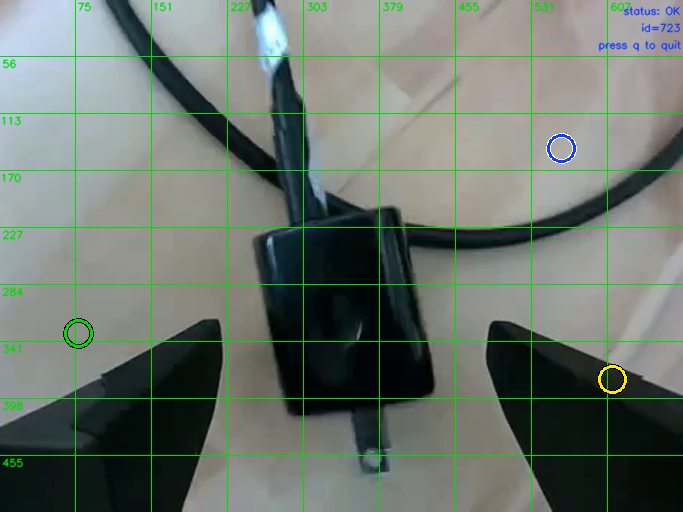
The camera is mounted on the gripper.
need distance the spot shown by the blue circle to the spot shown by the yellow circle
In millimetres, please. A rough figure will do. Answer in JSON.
{"answer_mm": 84}
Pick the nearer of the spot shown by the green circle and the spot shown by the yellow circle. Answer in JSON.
{"answer": "spot shown by the yellow circle"}
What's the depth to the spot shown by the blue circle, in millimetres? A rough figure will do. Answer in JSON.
{"answer_mm": 139}
